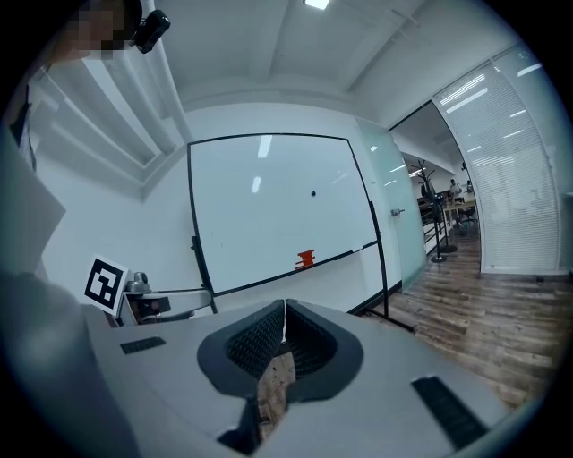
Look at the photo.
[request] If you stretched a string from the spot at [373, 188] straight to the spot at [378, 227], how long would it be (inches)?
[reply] Looks like 28 in.
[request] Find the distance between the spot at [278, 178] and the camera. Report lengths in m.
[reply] Close to 0.78 m.
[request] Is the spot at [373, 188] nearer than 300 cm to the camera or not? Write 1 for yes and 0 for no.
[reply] 1
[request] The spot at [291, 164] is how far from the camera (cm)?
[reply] I'd estimate 81 cm.
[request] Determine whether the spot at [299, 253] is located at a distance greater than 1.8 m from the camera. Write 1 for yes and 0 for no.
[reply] 0
